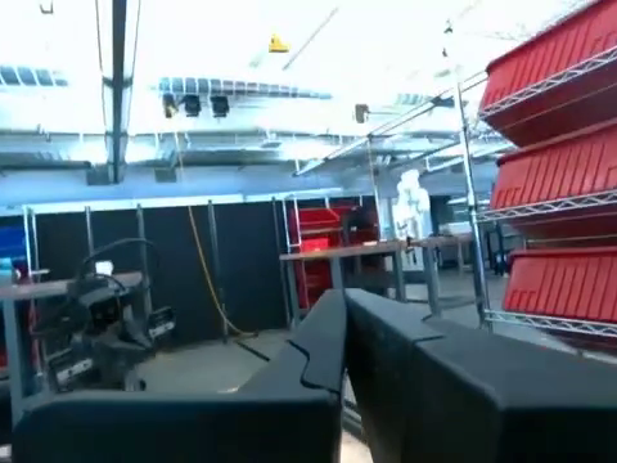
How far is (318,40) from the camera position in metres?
3.334

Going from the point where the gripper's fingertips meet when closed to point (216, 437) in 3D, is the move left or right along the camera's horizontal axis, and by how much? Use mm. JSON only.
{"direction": "left", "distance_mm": 16}

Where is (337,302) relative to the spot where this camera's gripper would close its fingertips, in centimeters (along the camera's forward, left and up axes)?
(-1.5, 0.2, 0.3)

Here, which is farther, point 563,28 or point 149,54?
point 149,54

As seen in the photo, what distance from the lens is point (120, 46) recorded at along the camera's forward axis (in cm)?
219.2

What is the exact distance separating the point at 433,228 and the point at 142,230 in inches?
96.55

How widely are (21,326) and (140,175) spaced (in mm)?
2474

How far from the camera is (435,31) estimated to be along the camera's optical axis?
334.4 cm

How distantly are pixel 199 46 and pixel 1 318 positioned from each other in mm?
2279

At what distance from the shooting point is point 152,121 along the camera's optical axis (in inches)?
149.31

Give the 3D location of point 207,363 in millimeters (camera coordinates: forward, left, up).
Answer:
(3178, 780, -1015)

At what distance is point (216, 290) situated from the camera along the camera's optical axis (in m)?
3.636

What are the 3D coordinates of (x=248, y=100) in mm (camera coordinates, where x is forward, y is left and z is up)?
(4025, 582, 1266)

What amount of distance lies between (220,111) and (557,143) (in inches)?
125.87

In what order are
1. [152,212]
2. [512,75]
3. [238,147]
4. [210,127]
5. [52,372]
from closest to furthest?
[52,372], [512,75], [152,212], [210,127], [238,147]

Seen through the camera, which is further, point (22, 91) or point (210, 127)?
point (210, 127)

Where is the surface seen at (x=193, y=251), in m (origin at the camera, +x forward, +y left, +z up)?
(3.619, 1.009, -0.174)

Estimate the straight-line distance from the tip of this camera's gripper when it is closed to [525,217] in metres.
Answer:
1.307

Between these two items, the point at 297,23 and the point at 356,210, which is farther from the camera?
the point at 356,210

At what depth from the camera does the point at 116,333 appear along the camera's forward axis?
1.857 ft

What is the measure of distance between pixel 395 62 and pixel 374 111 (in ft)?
2.190

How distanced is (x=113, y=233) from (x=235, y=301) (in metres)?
1.163

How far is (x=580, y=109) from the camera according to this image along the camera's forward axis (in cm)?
111.7

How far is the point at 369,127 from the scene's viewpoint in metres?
4.403

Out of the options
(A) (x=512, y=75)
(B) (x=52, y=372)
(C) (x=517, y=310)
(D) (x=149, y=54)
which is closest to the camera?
(B) (x=52, y=372)

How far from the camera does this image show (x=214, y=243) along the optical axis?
3.690m

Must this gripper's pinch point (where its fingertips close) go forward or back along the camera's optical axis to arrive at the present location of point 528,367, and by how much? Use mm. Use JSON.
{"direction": "back", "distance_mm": 55}
